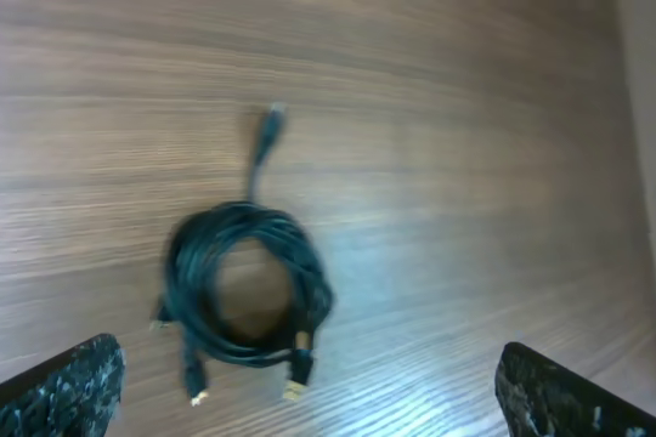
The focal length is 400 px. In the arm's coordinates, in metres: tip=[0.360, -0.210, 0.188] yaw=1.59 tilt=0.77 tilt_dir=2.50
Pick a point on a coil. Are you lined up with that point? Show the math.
Coil: at (243, 285)
Spot straight below the gripper: (166, 301)
Gap right in the image ≈ 0.059 m
Gap up in the image ≈ 0.009 m
Image right, in the arm's axes = (cos(yaw), sin(yaw)) = (cos(1.59), sin(1.59)) = (-0.019, 1.000)
Image up, in the arm's axes = (-sin(yaw), cos(yaw)) = (-1.000, -0.019)
Move = gap right × image right + gap up × image up = 0.059 × (-0.019, 1.000) + 0.009 × (-1.000, -0.019) = (-0.010, 0.059) m
Target = tip + move = (0.360, -0.210) + (-0.010, 0.059) = (0.350, -0.151) m
Distance to move = √((-0.010)² + 0.059²) = 0.060 m
Lined up (within 0.02 m)? 0.060 ≥ 0.02, so no
